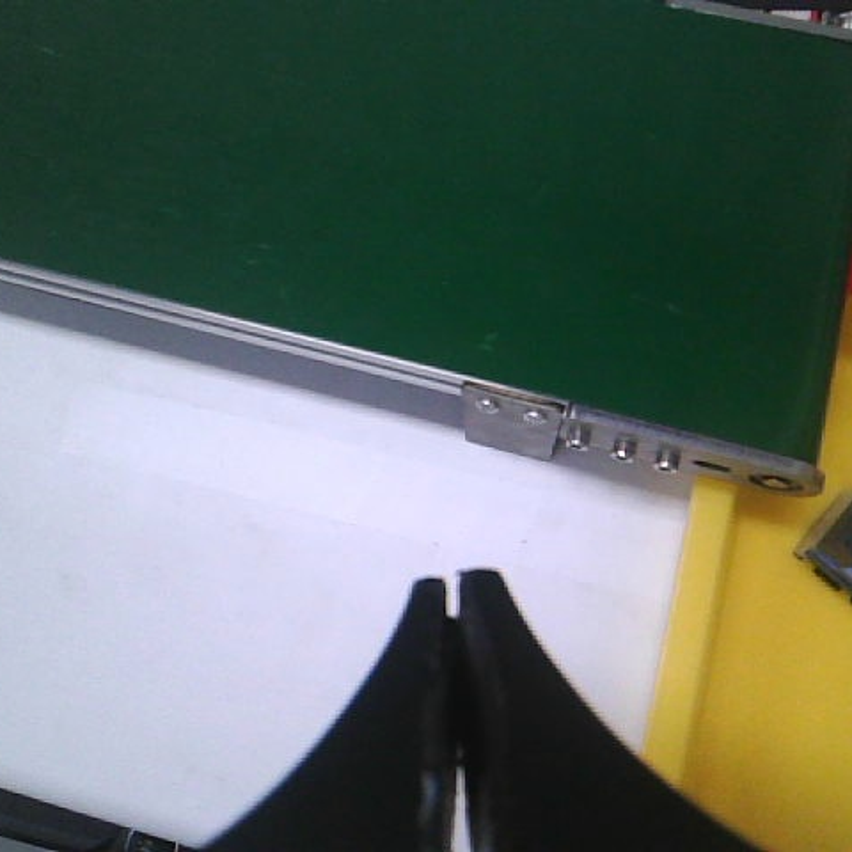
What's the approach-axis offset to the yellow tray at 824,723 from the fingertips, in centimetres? 15.0 cm
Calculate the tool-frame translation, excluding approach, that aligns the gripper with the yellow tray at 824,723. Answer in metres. right by 0.125 m, down by 0.139 m
